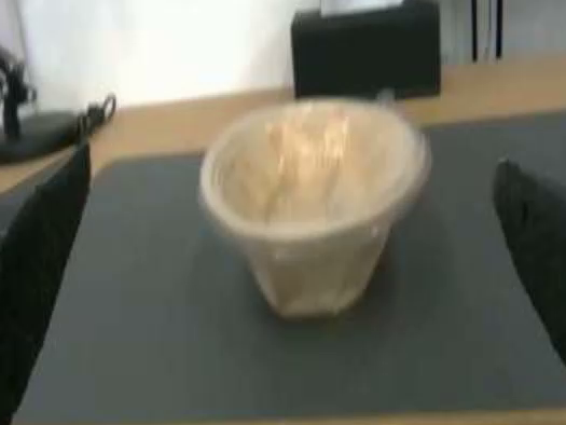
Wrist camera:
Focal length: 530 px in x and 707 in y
the point at [304, 115] camera depth - 18 inches
the point at [328, 324] camera distance - 13 inches
spatial distance the point at [33, 254] to the point at [328, 324] - 10 inches
the point at [396, 59] depth (from camera) - 28 inches
